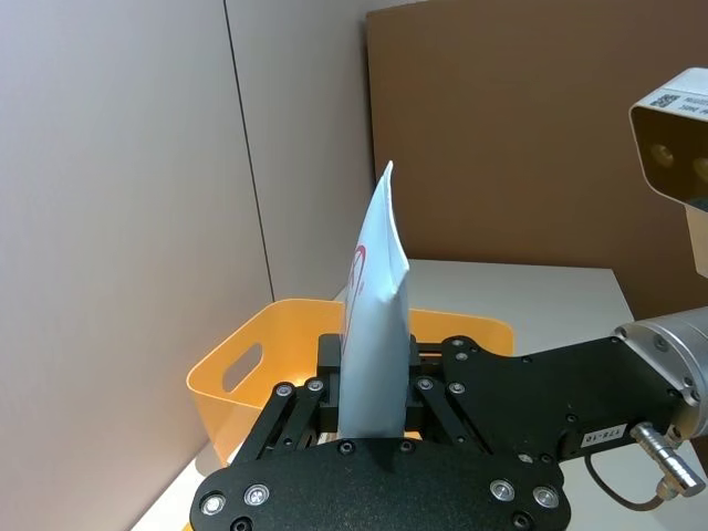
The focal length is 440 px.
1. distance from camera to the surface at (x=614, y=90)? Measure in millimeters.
~749 mm.
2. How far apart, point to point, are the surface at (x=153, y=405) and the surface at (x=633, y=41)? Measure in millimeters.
~886 mm.
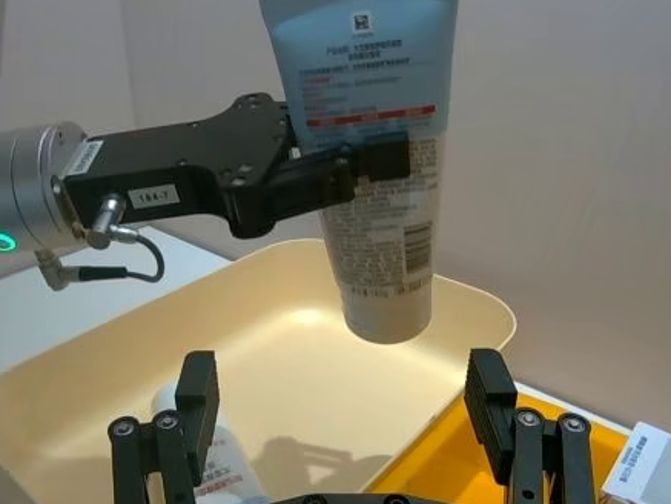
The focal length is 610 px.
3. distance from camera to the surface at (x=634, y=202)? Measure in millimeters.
~421 mm.
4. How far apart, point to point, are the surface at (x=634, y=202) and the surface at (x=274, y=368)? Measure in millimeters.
~317 mm.
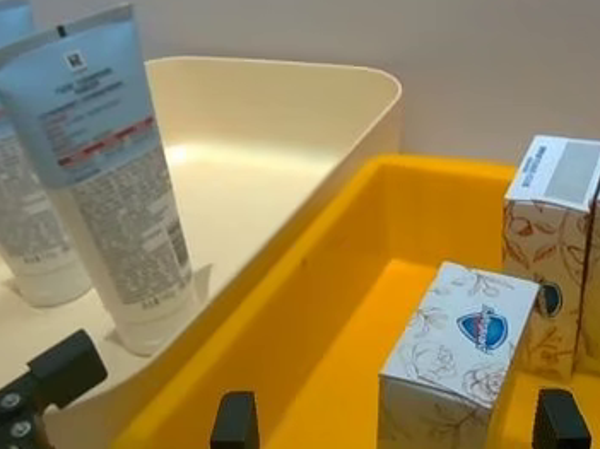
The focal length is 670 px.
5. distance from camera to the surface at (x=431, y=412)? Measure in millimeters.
~195 mm.
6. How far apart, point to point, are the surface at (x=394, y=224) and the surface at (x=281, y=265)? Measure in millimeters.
~111 mm.
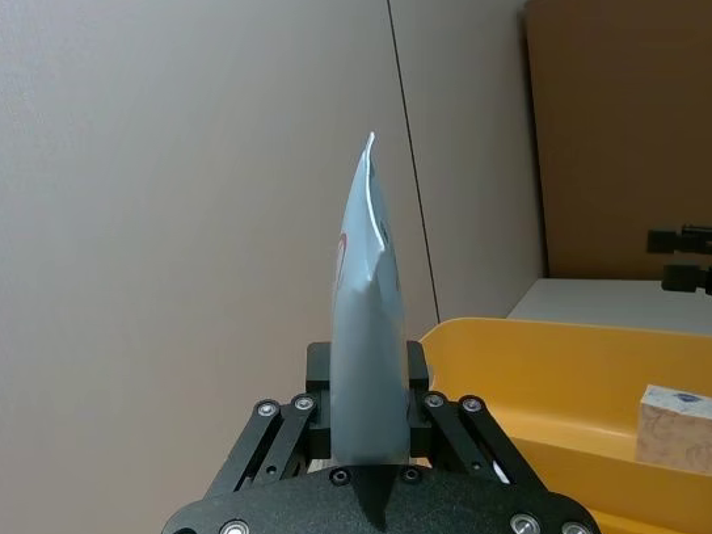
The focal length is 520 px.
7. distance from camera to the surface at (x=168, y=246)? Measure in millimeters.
~351 mm.
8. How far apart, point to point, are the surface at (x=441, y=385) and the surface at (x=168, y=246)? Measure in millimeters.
~365 mm.
